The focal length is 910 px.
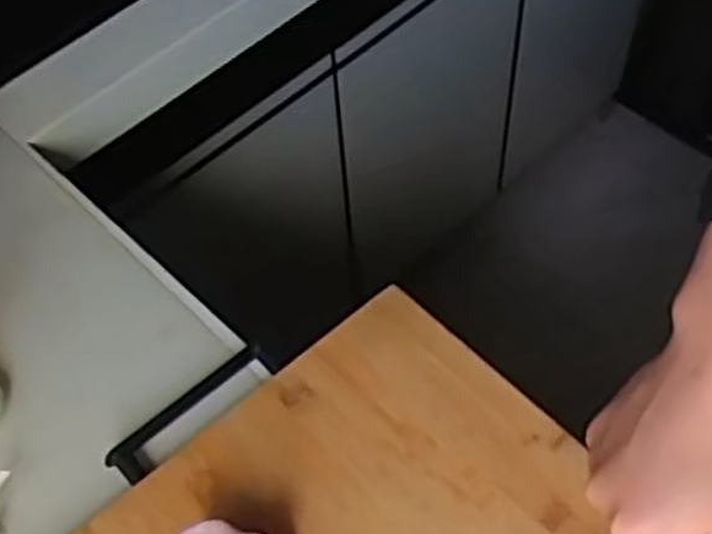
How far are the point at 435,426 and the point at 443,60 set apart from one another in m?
0.846

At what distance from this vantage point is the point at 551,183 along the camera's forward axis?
174.8cm

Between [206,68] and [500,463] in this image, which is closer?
[500,463]

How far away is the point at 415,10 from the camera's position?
3.707 feet

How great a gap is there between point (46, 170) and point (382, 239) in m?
0.846

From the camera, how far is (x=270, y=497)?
51.6cm

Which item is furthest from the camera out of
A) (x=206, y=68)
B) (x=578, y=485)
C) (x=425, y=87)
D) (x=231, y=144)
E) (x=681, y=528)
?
(x=425, y=87)

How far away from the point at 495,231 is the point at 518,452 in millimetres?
1123

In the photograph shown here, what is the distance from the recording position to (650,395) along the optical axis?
1.277ft

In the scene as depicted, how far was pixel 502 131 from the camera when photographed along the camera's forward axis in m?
1.600

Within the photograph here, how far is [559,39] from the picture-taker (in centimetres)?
154.2

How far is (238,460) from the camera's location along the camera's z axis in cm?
52.8

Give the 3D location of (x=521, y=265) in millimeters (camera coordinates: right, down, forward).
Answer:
(296, -2, 1632)

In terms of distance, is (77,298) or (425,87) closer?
(77,298)

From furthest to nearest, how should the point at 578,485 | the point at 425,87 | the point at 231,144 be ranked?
the point at 425,87, the point at 231,144, the point at 578,485

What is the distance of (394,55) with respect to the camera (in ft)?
3.837

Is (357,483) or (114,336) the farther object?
(114,336)

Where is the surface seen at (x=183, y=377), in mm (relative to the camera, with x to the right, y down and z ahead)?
(-112, 72, 586)

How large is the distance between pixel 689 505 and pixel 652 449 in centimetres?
2.6

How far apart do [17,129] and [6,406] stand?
25.0 cm

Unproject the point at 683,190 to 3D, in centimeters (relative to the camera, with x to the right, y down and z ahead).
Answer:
(64.2, -14.9, 179.7)

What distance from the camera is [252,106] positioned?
0.979 meters

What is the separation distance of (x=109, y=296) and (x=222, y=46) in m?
0.301
